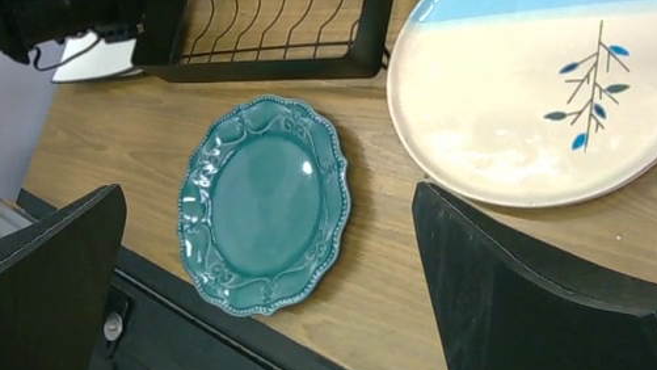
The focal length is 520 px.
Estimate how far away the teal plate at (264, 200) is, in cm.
47.9
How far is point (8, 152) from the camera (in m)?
0.814
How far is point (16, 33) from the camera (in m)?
0.478
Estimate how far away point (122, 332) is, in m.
0.565
